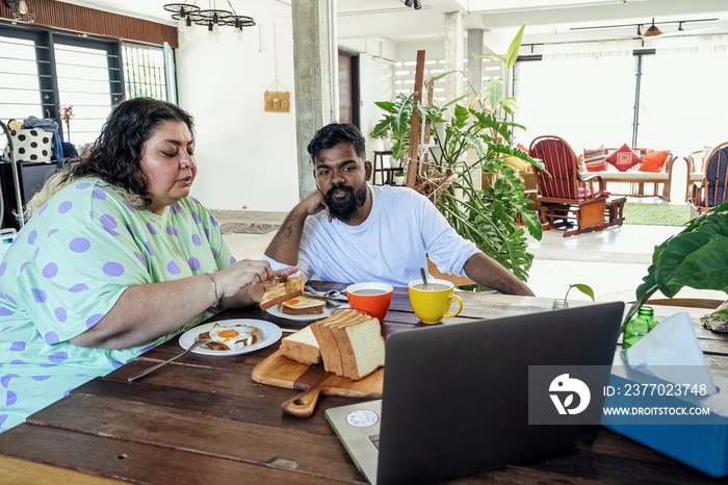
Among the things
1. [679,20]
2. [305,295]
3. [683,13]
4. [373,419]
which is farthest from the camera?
[679,20]

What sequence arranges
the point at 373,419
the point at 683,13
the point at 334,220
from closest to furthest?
the point at 373,419 < the point at 334,220 < the point at 683,13

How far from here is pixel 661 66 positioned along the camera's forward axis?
11797mm

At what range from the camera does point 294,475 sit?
761 mm

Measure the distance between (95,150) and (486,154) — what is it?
2610 mm

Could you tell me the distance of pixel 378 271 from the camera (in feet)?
7.06

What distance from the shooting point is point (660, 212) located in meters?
8.67

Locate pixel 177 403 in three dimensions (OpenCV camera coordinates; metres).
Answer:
(-0.32, 0.28, 0.97)

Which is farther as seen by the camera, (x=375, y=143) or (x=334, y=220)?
(x=375, y=143)

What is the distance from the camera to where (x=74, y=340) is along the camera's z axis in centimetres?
126

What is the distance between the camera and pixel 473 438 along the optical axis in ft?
2.39

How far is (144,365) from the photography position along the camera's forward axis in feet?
3.77

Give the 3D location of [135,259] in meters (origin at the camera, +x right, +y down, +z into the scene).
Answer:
(-0.55, 0.04, 1.35)

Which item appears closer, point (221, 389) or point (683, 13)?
point (221, 389)

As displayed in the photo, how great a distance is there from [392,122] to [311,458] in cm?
279

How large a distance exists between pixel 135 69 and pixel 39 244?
7380 mm

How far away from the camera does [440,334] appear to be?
653 mm

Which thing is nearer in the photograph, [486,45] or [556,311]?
[556,311]

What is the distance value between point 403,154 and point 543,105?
1006 centimetres

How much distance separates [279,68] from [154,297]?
728 centimetres

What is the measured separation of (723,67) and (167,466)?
44.9 feet

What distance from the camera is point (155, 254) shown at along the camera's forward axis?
1493 millimetres

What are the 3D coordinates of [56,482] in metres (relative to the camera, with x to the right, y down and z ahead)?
(-0.43, 0.34, 0.79)
